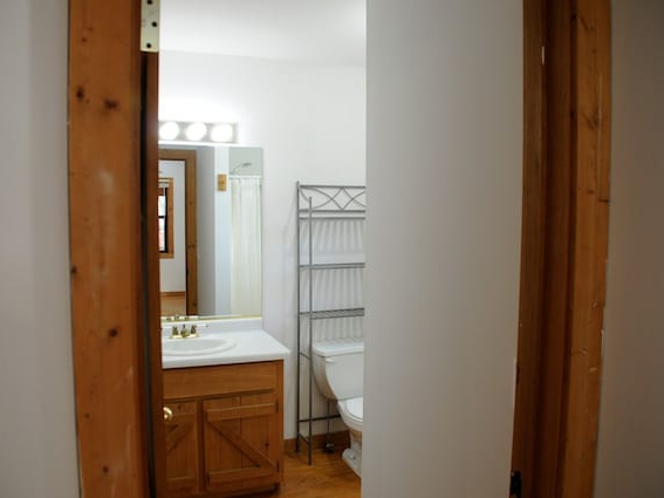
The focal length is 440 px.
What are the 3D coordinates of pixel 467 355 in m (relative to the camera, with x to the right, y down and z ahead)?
(0.39, 0.31, 1.29)

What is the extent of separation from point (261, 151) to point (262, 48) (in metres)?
0.63

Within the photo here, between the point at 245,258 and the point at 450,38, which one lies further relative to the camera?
the point at 245,258

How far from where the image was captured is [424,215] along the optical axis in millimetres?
1448

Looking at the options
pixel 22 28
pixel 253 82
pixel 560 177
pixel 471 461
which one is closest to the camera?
pixel 22 28

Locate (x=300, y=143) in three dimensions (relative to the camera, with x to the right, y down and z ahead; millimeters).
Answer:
(-221, -730, 3068)

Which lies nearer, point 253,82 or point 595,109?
point 595,109

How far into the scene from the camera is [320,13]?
222 cm

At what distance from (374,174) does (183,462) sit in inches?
70.9

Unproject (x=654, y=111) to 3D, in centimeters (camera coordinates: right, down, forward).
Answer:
(65, -28, 92)

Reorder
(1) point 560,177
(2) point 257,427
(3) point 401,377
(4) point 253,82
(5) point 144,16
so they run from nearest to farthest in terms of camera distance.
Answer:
(5) point 144,16 → (1) point 560,177 → (3) point 401,377 → (2) point 257,427 → (4) point 253,82

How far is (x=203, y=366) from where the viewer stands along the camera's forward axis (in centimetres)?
230

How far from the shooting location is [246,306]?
9.65ft

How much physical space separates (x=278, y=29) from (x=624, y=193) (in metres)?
2.07

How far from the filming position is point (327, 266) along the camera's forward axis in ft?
10.2

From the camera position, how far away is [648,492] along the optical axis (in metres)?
0.97

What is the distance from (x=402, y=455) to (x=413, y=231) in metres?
0.79

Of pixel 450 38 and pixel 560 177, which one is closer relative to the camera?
pixel 560 177

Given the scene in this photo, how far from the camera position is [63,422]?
65 cm

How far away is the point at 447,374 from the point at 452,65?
924 millimetres

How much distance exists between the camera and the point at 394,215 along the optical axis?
1.61 m

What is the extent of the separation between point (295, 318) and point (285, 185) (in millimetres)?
923

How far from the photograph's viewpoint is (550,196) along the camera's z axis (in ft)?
2.98
